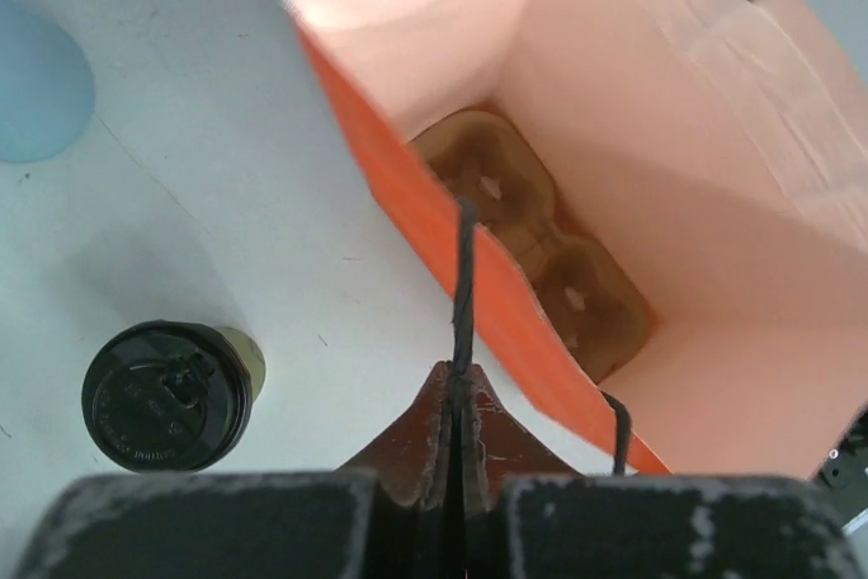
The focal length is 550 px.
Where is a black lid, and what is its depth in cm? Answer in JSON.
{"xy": [164, 394], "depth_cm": 29.9}
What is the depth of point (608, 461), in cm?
45.6
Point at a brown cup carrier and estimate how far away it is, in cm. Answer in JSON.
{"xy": [479, 155], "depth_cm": 40.5}
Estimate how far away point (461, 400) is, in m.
0.11
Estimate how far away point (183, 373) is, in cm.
30.0
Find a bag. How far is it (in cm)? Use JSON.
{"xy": [696, 117], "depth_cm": 23.2}
